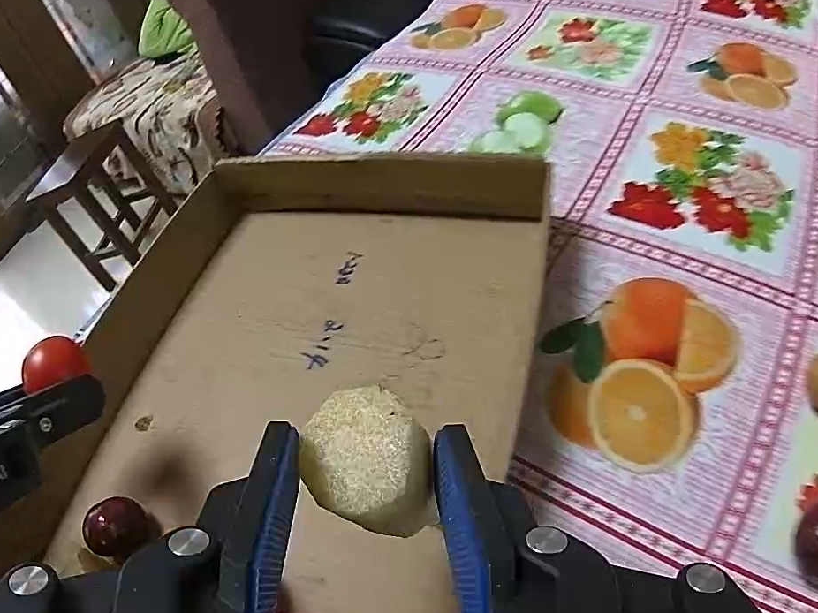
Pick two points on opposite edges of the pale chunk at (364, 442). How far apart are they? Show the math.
True size ≈ 3.4 cm
Opposite edges: (359, 387), (372, 532)
Size in the image = sqrt((372 - 359)^2 + (532 - 387)^2) = 146 px
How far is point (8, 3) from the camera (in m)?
2.169
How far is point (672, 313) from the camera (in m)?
0.206
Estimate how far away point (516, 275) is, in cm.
24.6
